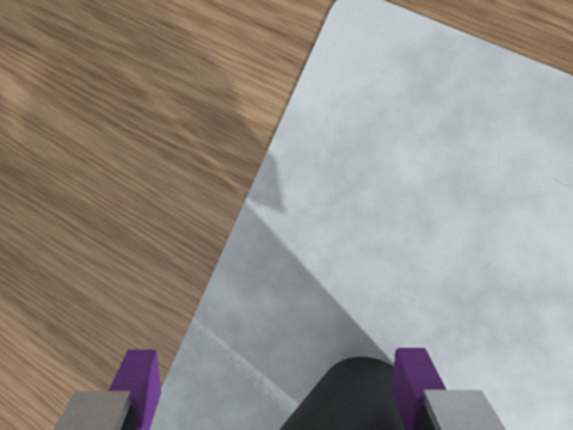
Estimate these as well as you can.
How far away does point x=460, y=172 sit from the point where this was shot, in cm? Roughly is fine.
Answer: 20 centimeters.
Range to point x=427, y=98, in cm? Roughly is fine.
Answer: 20 centimeters.
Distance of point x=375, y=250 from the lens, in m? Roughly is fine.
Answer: 0.21 meters.
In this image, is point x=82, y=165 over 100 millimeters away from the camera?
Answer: Yes.
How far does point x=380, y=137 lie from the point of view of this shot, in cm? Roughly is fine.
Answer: 21 centimeters.
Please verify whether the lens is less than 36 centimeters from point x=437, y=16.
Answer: Yes.
